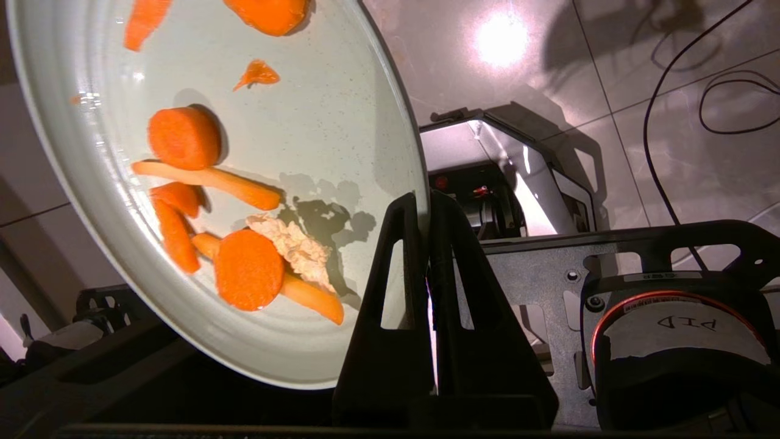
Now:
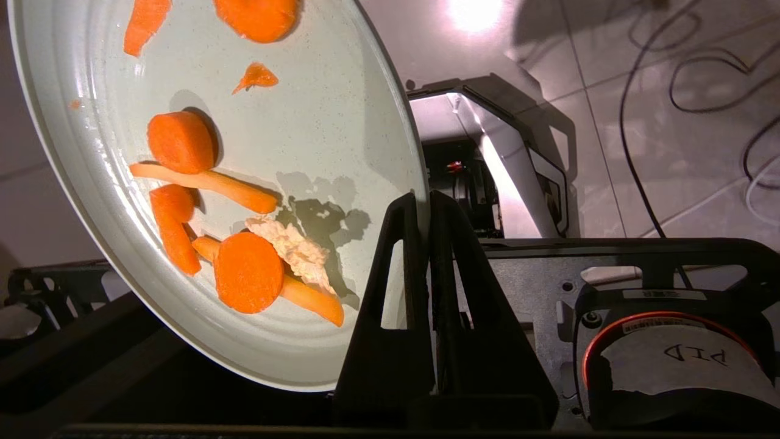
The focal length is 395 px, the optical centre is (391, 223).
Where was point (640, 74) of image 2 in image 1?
[666, 96]
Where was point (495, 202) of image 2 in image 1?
[522, 225]
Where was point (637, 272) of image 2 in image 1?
[637, 259]
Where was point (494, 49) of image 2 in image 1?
[519, 79]
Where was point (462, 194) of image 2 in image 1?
[489, 217]
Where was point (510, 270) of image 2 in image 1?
[517, 263]
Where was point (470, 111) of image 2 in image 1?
[492, 137]
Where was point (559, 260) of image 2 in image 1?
[561, 251]
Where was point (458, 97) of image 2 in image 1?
[479, 124]
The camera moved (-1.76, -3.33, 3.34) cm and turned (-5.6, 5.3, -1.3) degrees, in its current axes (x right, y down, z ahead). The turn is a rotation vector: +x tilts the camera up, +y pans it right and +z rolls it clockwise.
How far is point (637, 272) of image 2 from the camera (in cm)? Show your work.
Same point in image 1: (637, 259)
Lens distortion: small
Without the rotation = (637, 259) rotated by (5.6, -5.3, 1.3) degrees = (588, 224)
Shift in x = 588 - 637 = -49 px
Pixels from centre = 588 - 391 = 197 px
Depth = (focal length · move right - pixels from centre · move ahead) / shift = (395 · (-1.76) - 197 · 3.34) / (-49) = (-695.2 - 657.98) / (-49) = -1353.18 / (-49) = 27.6 cm
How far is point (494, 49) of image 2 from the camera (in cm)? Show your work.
Same point in image 1: (519, 79)
Lens distortion: small
Without the rotation = (519, 79) rotated by (5.6, -5.3, 1.3) degrees = (488, 41)
Shift in y = 41 - 49 = -8 px, too small to triangulate
Depth by eye ≈ 88.3 cm
